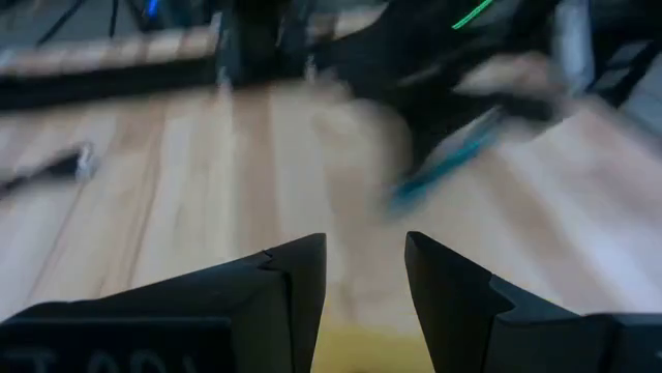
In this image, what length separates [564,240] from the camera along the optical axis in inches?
10.10

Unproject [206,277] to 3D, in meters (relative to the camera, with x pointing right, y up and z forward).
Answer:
(-0.023, -0.016, 0.060)

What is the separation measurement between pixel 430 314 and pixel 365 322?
14.6cm

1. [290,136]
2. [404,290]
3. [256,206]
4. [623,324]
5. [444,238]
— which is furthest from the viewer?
[290,136]

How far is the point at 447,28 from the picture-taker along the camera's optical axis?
212mm

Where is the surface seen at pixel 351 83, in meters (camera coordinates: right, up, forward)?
(0.010, 0.065, 0.205)

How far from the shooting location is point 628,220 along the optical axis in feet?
0.877

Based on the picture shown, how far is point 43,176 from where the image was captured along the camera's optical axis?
0.323m

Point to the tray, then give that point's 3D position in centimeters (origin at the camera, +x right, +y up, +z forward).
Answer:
(361, 350), at (1.7, -10.0, 20.7)

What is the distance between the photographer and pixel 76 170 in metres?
0.319

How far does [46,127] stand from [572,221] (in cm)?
54.6

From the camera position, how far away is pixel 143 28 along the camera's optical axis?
2122mm

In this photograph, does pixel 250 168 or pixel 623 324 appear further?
pixel 250 168

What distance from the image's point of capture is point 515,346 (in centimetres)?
5.2

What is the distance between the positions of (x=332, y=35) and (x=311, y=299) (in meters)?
0.456

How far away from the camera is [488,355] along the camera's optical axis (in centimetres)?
5.9

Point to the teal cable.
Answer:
[449, 165]

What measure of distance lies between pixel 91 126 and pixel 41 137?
5.2cm

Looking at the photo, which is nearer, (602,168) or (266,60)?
(602,168)
